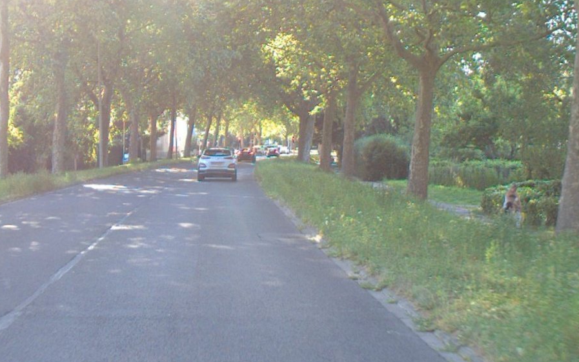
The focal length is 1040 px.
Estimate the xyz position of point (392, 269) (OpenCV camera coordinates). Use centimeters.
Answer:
(123, 100, 1263)

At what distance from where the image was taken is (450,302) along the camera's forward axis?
9.81 metres

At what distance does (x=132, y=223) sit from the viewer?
21475 mm

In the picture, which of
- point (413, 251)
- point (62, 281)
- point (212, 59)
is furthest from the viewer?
point (212, 59)

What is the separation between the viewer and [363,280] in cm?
1255

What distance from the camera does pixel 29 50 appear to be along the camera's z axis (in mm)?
45665

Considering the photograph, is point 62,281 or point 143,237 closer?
point 62,281

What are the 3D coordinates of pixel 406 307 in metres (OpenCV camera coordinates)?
(1.16, 1.20, 10.51)

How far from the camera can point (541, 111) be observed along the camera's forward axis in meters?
39.8

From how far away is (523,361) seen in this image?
716 cm

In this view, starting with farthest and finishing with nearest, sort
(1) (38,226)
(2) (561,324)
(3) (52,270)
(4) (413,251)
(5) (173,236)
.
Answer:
(1) (38,226)
(5) (173,236)
(4) (413,251)
(3) (52,270)
(2) (561,324)

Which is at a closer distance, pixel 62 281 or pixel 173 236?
pixel 62 281

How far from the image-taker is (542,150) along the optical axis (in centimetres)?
3466

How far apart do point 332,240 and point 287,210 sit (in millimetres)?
9625

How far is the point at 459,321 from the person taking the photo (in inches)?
356

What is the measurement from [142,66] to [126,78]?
5.99 feet

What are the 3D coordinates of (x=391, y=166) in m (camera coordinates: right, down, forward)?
(7.39, -1.06, 76.40)

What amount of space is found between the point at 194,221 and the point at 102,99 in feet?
149

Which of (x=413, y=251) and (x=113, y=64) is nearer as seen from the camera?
(x=413, y=251)

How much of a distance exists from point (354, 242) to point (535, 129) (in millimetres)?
25638

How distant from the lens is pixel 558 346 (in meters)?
7.02

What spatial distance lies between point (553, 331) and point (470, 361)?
0.71m

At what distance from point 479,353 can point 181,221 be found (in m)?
14.9
